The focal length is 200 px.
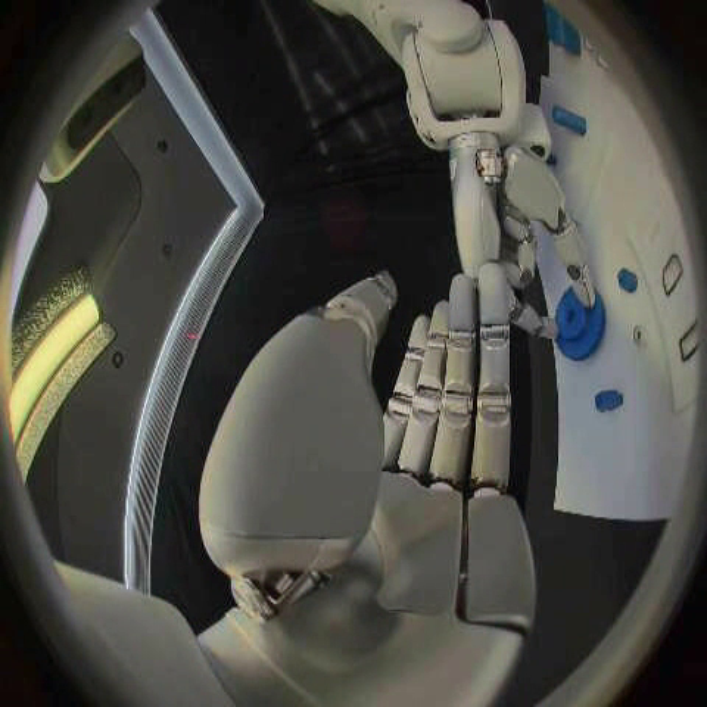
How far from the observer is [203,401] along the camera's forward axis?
2.656 ft

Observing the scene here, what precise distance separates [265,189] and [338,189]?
67.0 cm

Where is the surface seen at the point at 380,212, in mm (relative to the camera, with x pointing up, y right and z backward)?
(601, 130, -970)

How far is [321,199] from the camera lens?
1201 millimetres

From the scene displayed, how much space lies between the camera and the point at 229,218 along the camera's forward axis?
1137 mm

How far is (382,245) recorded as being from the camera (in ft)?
2.849

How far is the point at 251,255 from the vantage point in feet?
3.872

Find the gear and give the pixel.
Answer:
(578, 323)

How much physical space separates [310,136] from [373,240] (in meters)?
0.878

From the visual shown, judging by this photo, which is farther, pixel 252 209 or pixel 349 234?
pixel 252 209

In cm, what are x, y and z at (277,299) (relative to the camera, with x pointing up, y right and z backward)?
(20.9, -38.3, -92.3)

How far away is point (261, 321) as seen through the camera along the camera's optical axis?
2.936 ft

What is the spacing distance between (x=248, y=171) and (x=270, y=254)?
726mm

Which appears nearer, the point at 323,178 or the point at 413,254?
the point at 413,254

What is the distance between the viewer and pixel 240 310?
979 millimetres

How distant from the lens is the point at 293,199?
1338 millimetres

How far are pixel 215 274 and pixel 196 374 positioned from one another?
1.739 ft
